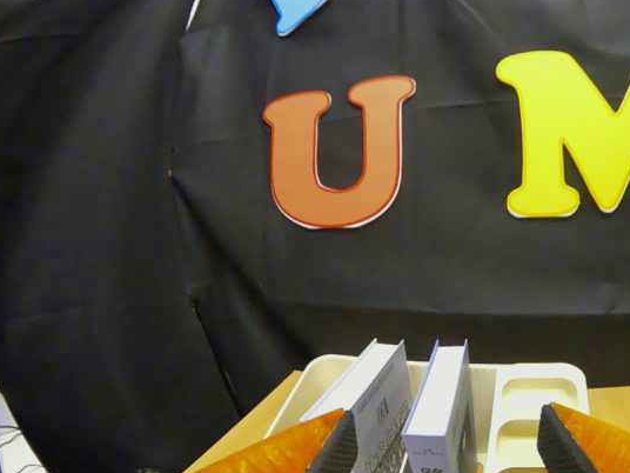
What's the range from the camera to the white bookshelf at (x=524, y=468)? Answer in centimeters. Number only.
21.8
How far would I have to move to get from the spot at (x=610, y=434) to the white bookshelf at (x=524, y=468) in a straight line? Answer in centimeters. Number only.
21.6
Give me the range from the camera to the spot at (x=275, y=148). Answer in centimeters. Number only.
72.1
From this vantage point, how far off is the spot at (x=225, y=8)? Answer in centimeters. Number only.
79.6
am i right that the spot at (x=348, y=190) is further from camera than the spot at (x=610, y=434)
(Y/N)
Y
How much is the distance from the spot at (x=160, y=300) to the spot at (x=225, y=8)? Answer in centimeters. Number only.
84.1
